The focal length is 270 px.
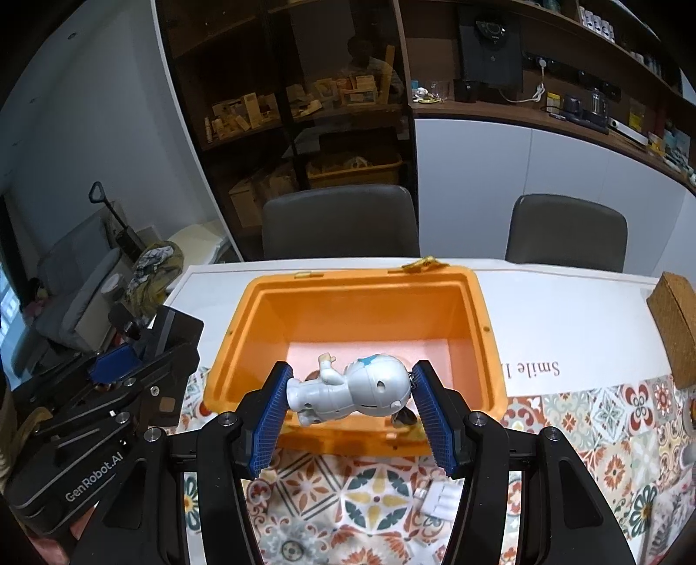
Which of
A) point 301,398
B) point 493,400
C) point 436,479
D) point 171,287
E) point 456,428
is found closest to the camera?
point 456,428

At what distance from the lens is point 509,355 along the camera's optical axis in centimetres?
36.7

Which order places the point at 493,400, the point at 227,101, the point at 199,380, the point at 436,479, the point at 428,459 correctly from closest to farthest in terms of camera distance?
the point at 493,400, the point at 436,479, the point at 428,459, the point at 199,380, the point at 227,101

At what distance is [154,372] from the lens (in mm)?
103

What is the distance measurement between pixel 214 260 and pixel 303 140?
31.02 inches

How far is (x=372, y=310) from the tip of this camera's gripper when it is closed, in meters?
0.231

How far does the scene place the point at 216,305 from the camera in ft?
1.810

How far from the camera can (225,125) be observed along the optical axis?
2.746 ft

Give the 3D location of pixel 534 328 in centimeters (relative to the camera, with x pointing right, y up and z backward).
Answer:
(31.7, -5.0, -38.8)

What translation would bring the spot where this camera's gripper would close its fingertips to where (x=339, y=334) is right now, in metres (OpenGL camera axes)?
(-0.020, -0.017, -0.278)

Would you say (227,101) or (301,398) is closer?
(301,398)

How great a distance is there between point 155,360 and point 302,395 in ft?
0.265

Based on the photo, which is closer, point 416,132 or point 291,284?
point 291,284

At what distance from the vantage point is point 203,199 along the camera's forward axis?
1.377 meters

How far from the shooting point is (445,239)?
94.7 cm

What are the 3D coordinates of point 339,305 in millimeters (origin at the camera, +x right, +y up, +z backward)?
(-17, -8, -357)

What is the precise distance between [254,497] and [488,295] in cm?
50.9

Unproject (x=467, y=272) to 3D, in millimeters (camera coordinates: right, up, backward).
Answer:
(139, 33, -302)

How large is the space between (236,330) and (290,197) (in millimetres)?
418

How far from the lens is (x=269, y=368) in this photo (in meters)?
0.360

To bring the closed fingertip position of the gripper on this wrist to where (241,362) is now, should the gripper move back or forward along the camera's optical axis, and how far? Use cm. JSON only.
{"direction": "forward", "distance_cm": 16.0}

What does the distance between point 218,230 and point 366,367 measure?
154.0 centimetres

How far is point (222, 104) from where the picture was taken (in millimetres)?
831

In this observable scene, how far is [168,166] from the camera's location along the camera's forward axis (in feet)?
3.906

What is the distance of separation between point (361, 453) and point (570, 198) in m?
0.648

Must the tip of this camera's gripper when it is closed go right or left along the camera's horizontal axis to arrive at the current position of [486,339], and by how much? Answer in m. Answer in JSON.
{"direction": "right", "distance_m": 0.130}
